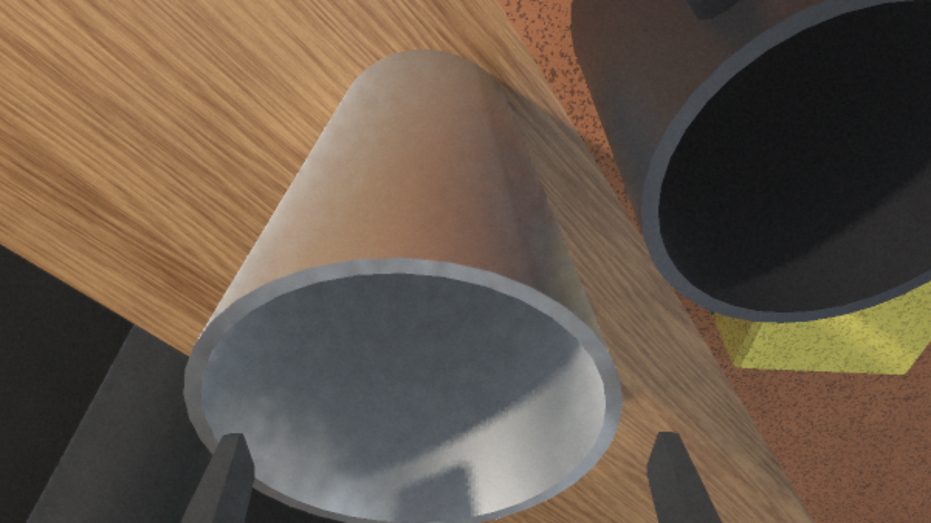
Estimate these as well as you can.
does the cup at pixel <411, 350> fall within 140 mm of gripper tips yes
What left-right shift would put the TCP in line with the mug at pixel <787, 136>? [millimeters] Roughly is fine. Leave out the unit. Use signs: + is right. 88
how far left or right do the fingers have to go to be in line with the spot at pixel <347, 308>
[millimeters] Roughly is fine. Leave out the unit. Count right as positive. -28
